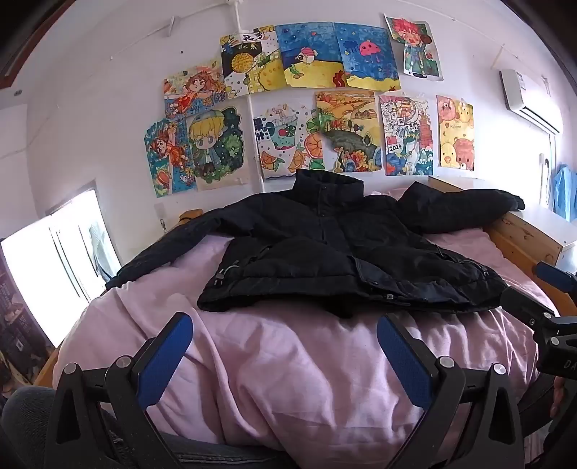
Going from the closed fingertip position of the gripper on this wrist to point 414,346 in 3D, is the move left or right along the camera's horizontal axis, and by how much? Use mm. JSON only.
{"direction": "right", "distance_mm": 53}

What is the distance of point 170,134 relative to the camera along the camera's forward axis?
81.8 cm

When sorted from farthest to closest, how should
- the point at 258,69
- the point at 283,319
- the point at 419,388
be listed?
the point at 258,69 → the point at 283,319 → the point at 419,388

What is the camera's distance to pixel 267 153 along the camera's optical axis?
0.847 m

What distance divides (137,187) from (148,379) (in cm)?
115.8

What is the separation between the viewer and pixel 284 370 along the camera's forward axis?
19.6cm

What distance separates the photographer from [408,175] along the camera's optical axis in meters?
0.850

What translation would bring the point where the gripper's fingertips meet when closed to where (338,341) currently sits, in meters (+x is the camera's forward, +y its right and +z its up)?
(0.097, 0.060, -0.066)

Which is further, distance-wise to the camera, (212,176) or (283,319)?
(212,176)

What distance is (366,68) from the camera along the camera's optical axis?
0.677 m

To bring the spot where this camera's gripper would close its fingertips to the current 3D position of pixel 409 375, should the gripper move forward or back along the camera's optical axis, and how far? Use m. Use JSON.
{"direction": "back", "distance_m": 0.060}

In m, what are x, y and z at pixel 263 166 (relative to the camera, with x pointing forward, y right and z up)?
(0.864, -0.089, 0.345)

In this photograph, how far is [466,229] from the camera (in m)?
0.484

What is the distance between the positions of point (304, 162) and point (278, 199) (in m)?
0.380

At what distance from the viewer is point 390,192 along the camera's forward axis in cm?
77.0

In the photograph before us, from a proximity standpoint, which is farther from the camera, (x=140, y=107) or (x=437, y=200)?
(x=140, y=107)

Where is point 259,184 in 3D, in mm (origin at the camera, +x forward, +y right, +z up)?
(894, -106, 273)

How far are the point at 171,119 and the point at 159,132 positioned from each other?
86mm

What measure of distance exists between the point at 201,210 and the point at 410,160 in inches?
37.80

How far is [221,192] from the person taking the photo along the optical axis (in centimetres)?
90.9

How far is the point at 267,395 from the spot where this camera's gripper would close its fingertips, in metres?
0.102

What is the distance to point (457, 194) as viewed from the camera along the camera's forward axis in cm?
49.7

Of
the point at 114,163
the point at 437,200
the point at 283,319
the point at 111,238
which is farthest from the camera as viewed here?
the point at 111,238

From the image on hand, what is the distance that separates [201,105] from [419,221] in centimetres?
94.4

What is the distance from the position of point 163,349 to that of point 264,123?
0.920 m

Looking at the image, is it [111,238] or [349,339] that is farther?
[111,238]

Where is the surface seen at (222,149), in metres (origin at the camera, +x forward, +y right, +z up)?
(0.844, -0.264, 0.428)
